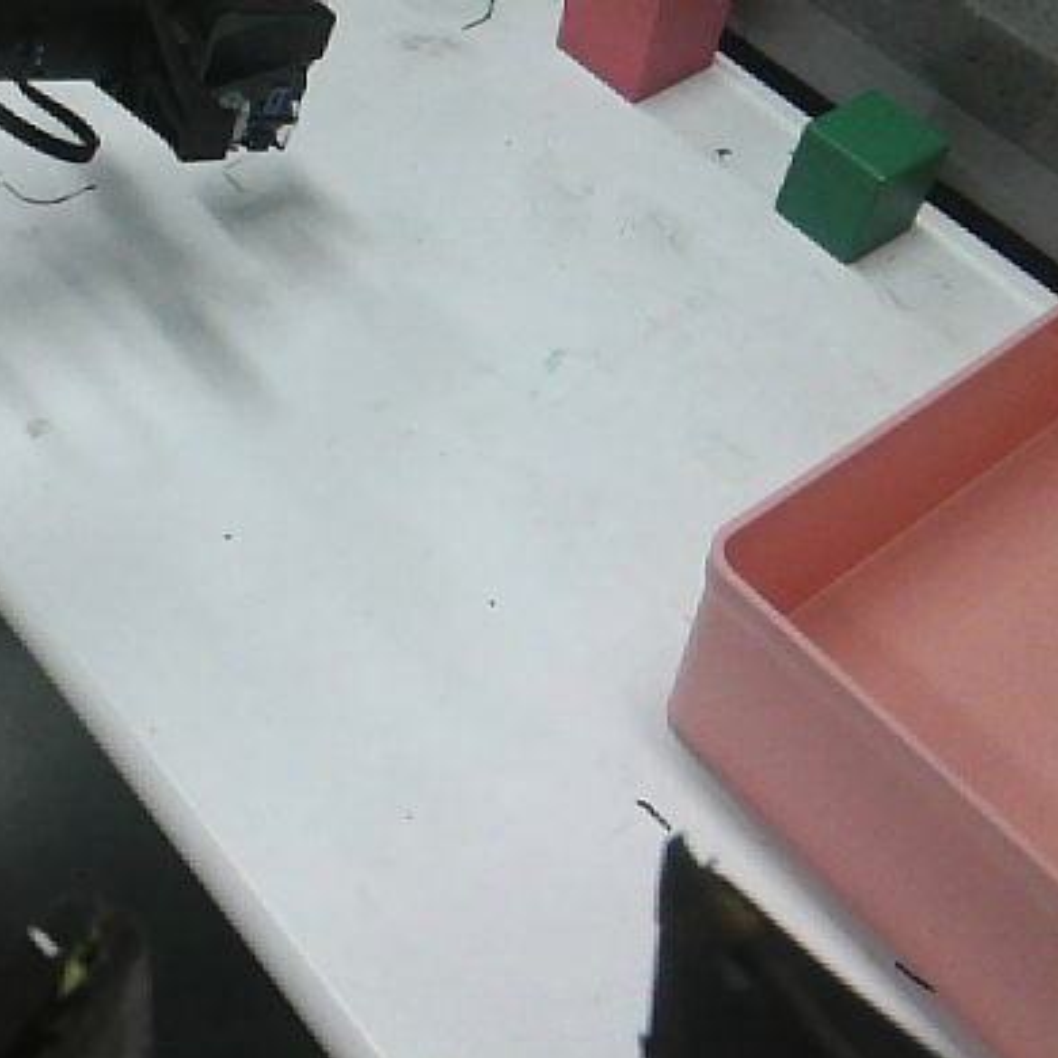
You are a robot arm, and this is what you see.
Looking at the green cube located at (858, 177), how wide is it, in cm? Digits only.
7
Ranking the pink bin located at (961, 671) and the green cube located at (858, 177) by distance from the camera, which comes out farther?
green cube
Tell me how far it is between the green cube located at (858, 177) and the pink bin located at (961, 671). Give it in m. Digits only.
0.23
